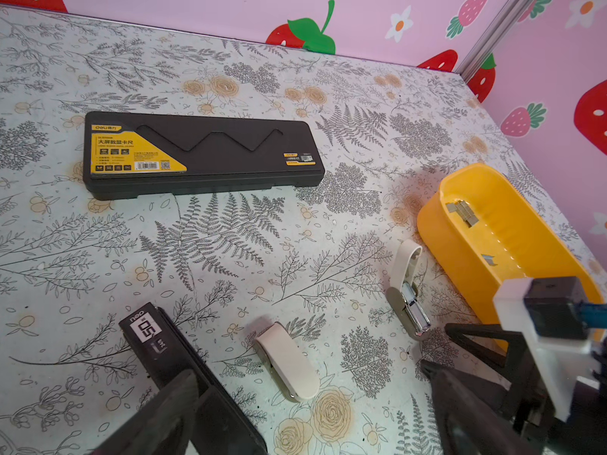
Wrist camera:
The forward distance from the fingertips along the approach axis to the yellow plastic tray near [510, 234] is 11.5 inches.
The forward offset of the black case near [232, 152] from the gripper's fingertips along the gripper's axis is 9.7 inches.
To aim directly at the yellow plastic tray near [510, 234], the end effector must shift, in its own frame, down.
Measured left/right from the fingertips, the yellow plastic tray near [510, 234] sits 12.0 inches right.
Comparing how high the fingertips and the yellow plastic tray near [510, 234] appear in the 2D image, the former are lower.
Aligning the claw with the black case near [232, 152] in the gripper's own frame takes 3.7 inches left and 1.5 inches up.
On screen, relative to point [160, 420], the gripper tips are higher.
